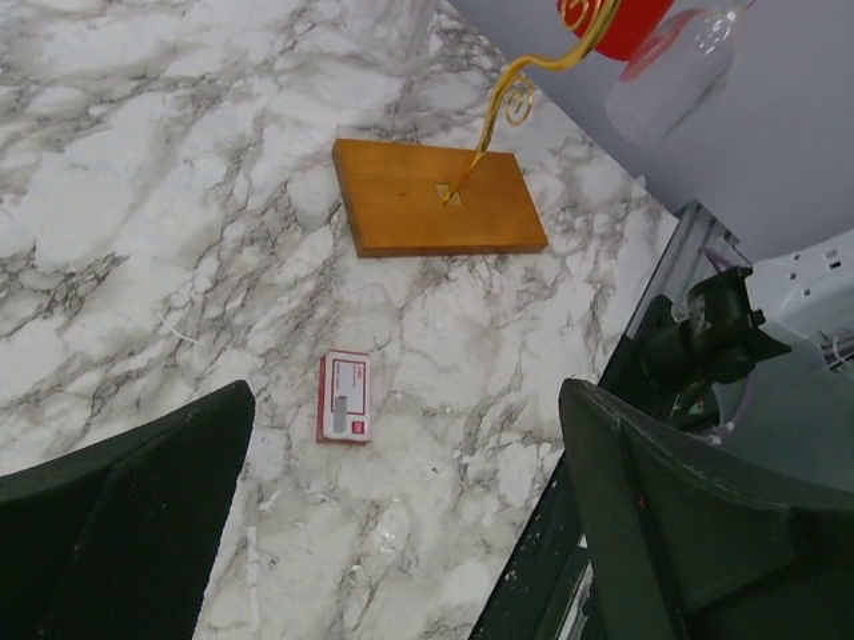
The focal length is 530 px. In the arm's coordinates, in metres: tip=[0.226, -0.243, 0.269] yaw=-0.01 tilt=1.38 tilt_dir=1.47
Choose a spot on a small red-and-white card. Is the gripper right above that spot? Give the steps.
Small red-and-white card: pixel (344, 370)
Going straight down, the gripper lands at: (269, 516)
Error right in the image ≈ 0.041 m
Error up in the image ≈ 0.108 m
Image right, in the arm's axes = (cos(yaw), sin(yaw)) = (cos(-0.01), sin(-0.01)) = (1.000, -0.010)
Image up, in the arm's axes = (-sin(yaw), cos(yaw)) = (0.010, 1.000)
Move = error right · image right + error up · image up = 0.041 · (1.000, -0.010) + 0.108 · (0.010, 1.000) = (0.042, 0.108) m
Goal = tip + move = (0.226, -0.243) + (0.042, 0.108) = (0.268, -0.135) m
Distance to move = √(0.042² + 0.108²) = 0.116 m
Lined up (within 0.02 m)? 0.116 ≥ 0.02, so no
